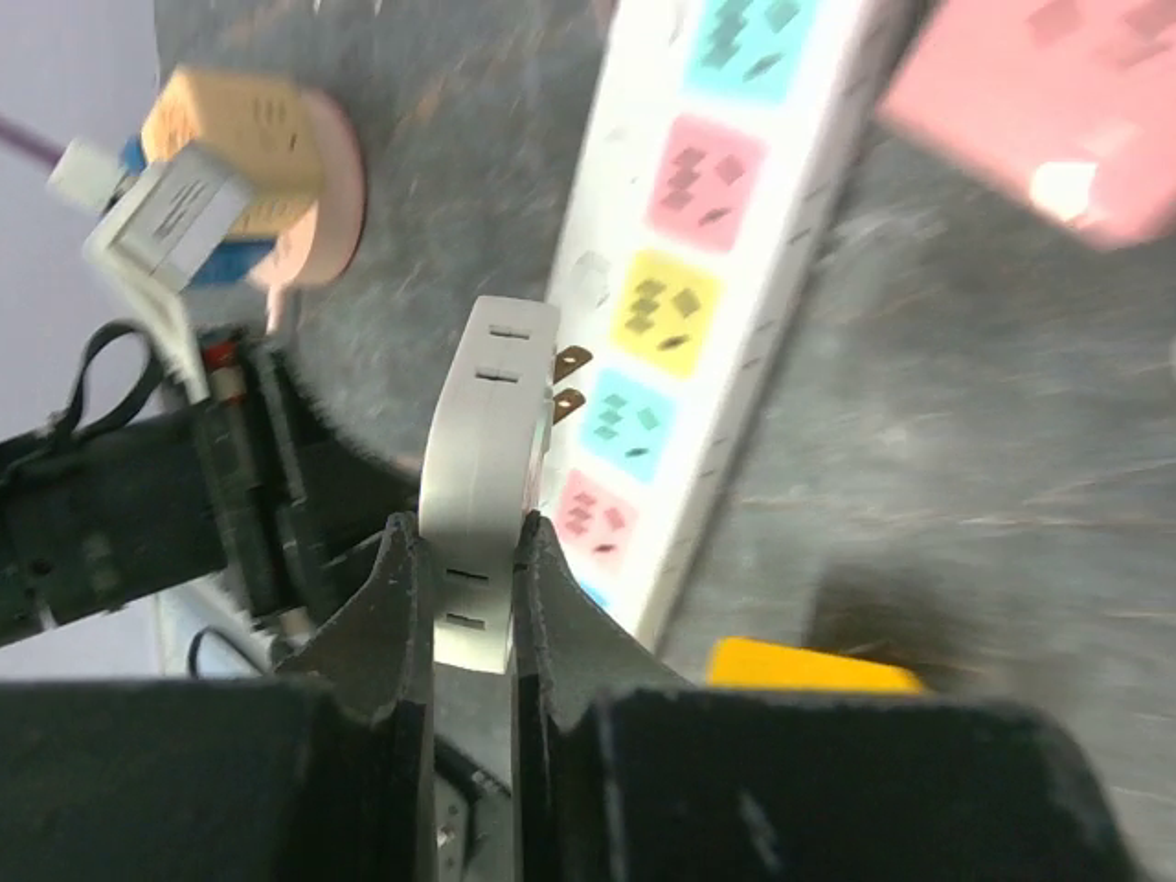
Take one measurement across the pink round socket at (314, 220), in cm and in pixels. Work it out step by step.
Physical span ≈ 8.7 cm
Opposite edges: (296, 285), (345, 116)
Apparent span = √((345 - 296)² + (285 - 116)²) = 176 px
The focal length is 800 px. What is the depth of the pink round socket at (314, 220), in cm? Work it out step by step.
Depth = focal length · physical span / apparent span = 800 · 8.7 / 176 = 39.5 cm
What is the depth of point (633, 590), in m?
0.292
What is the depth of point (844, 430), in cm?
25.5
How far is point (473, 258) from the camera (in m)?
0.354
